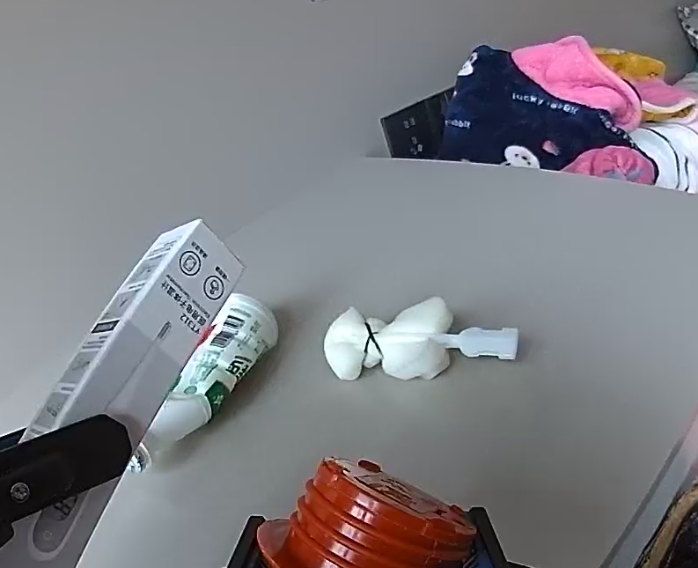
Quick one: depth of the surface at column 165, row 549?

I'd estimate 24.7 centimetres.

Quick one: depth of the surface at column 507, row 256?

I'd estimate 38.4 centimetres.

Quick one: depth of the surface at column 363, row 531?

I'd estimate 8.6 centimetres.

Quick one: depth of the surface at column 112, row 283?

I'd estimate 52.5 centimetres.

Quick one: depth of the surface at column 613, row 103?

I'd estimate 59.0 centimetres.

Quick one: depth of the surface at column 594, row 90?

I'd estimate 60.0 centimetres.

